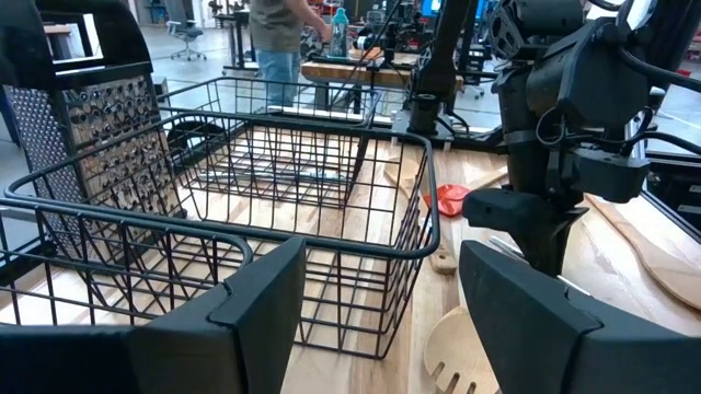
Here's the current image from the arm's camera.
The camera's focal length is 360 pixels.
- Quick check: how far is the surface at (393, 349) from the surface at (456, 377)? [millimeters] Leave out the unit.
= 54
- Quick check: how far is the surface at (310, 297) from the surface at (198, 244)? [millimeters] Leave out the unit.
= 166
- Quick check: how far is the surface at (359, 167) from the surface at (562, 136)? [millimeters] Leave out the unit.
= 388
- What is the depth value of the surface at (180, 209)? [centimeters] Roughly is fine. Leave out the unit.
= 45
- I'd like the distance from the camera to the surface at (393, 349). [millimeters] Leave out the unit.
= 302
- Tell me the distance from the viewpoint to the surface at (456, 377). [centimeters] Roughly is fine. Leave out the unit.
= 28
